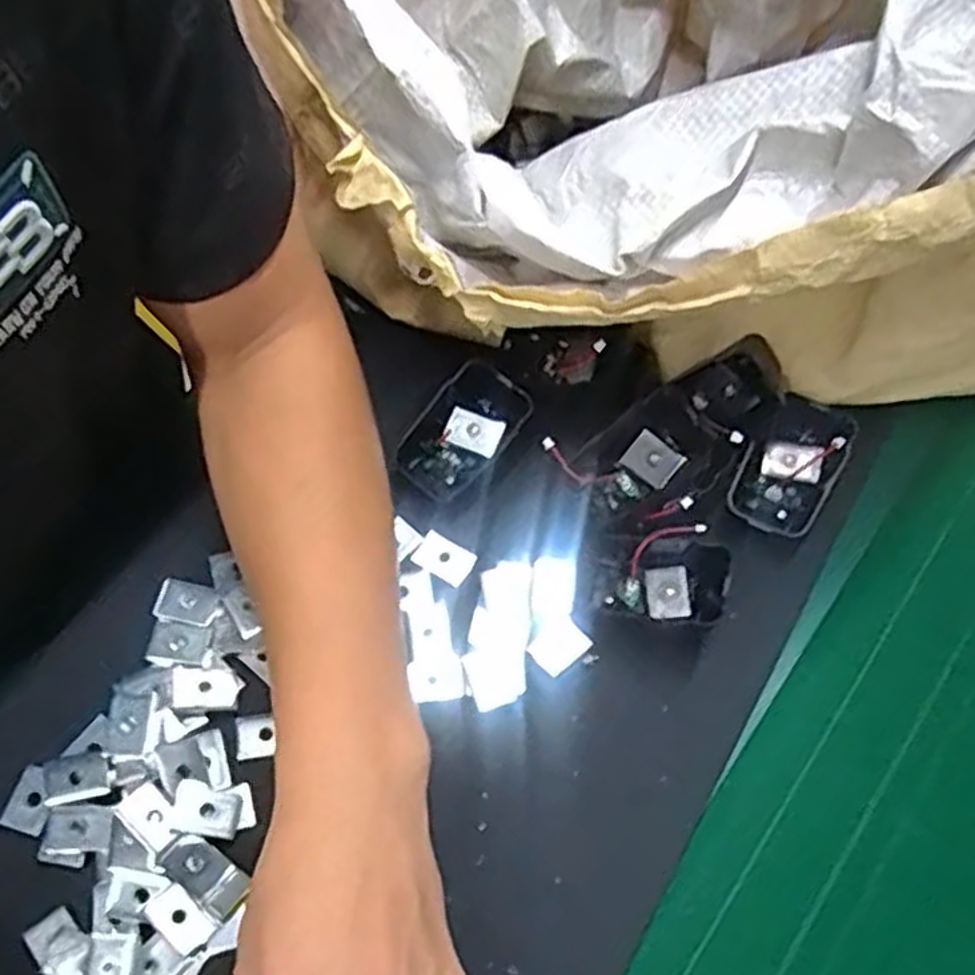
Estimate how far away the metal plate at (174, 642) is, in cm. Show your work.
Endpoints: (146, 649), (212, 649)
Real span ≈ 3.1 cm
Span in pixels = 212 - 146 = 66 px
Focal length ≈ 890 px
Depth = focal length × real span / span in pixels = 890 × 3.1 / 66 = 41.8 cm
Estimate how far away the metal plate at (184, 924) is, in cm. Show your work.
Endpoints: (155, 895), (203, 947)
Real span ≈ 3.0 cm
Span in pixels = √((203 - 155)² + (947 - 895)²) = 71 px
Depth = focal length × real span / span in pixels = 890 × 3.0 / 71 = 37.6 cm
